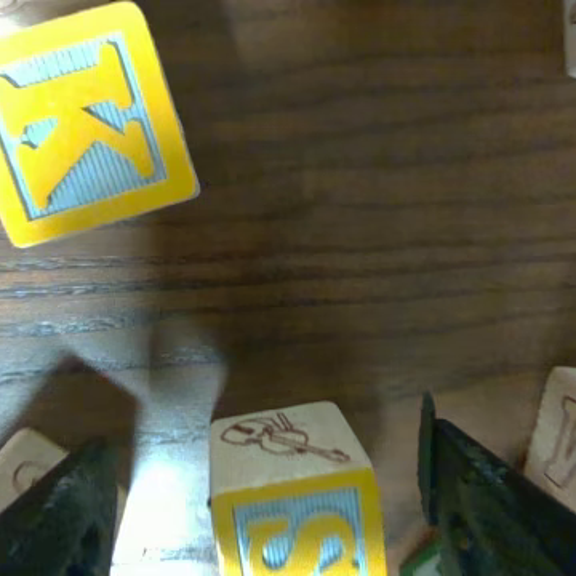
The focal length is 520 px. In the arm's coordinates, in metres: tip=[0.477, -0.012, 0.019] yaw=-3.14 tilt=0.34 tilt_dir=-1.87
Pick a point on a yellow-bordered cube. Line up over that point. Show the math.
Yellow-bordered cube: pixel (61, 95)
Going straight down, the gripper lands at: (255, 476)
Gap right in the image: about -0.030 m
Gap up in the image: about 0.065 m
Image right, in the arm's axes = (cos(yaw), sin(yaw)) = (cos(-3.14), sin(-3.14)) = (-1.000, -0.002)
Image up, in the arm's axes = (-sin(yaw), cos(yaw)) = (0.002, -1.000)
Move = gap right * image right + gap up * image up = -0.030 * (-1.000, -0.002) + 0.065 * (0.002, -1.000) = (0.030, -0.065) m
Goal = tip + move = (0.477, -0.012) + (0.030, -0.065) = (0.507, -0.077) m
Distance to move = sqrt(0.030^2 + (-0.065)^2) = 0.072 m
Lined up before the move (within 0.02 m)? 0.072 >= 0.02, so no
